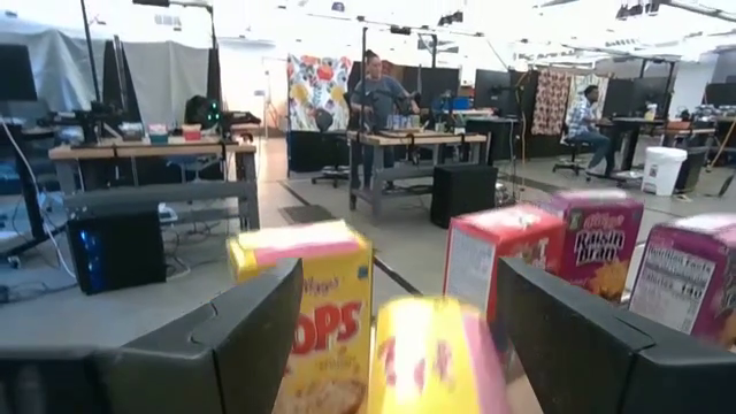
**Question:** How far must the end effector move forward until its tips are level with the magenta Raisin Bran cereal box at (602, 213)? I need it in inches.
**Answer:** It's 7.2 inches.

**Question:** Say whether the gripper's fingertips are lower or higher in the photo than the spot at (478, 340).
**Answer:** The gripper's fingertips are higher in the photo.

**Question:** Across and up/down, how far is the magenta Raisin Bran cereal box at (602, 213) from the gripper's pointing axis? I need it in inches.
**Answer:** You'd move 6.9 inches right and 1.9 inches down.

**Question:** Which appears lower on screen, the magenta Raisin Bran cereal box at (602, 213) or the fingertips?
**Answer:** The fingertips are lower in the picture.

